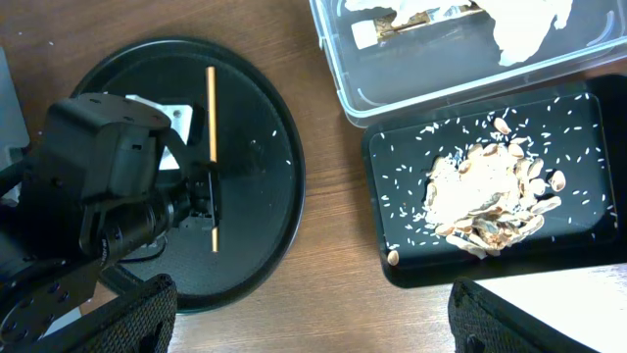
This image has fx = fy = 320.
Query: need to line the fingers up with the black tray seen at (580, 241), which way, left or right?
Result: Hmm, right.
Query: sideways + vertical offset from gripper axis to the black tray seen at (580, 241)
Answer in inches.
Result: Move the gripper 11.8in right and 5.5in down.
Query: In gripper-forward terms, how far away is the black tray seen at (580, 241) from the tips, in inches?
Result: 8.6in or so.
